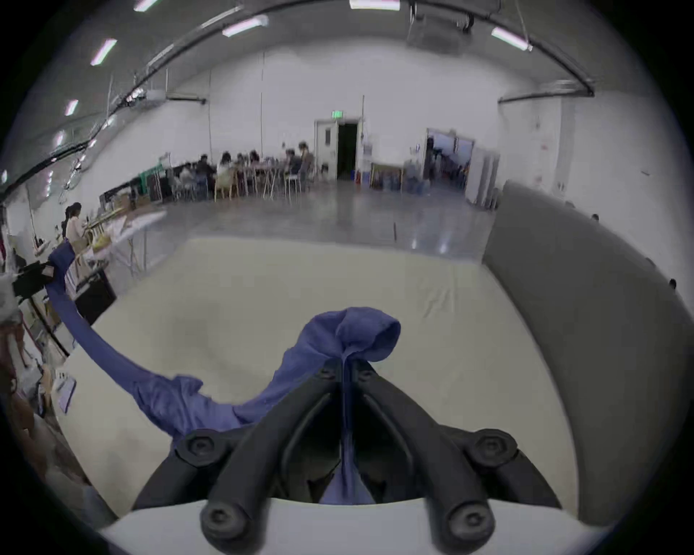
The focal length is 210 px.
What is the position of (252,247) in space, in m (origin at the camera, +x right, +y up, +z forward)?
(-0.543, 0.176, 1.099)

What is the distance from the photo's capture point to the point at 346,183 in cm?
629.3

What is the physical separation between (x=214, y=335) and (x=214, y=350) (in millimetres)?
63

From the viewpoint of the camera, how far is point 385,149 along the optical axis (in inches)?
224.44

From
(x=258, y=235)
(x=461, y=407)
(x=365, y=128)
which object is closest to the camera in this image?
(x=461, y=407)

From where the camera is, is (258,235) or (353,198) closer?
(258,235)

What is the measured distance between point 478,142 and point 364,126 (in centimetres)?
387.7

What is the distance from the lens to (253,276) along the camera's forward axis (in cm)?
86.0

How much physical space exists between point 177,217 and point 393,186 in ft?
19.442

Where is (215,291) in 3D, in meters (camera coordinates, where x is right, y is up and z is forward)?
(-0.555, -0.059, 0.754)

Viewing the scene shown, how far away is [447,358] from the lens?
1.800 feet

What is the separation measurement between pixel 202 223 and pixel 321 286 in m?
3.551

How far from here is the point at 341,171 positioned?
6.517 meters

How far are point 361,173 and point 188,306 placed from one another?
652.4 centimetres

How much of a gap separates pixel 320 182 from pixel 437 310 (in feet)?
21.488

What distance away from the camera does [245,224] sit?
287.5cm

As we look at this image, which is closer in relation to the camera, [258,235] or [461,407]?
[461,407]

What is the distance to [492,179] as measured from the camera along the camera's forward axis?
4.618 meters

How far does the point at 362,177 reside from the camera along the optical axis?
6134mm

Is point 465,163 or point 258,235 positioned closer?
point 258,235

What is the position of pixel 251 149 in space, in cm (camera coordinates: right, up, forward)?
(-349.6, 468.0, 604.6)

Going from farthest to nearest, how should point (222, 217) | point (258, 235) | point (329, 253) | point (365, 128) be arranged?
point (365, 128)
point (222, 217)
point (258, 235)
point (329, 253)

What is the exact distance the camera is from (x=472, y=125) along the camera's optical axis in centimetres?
466.3
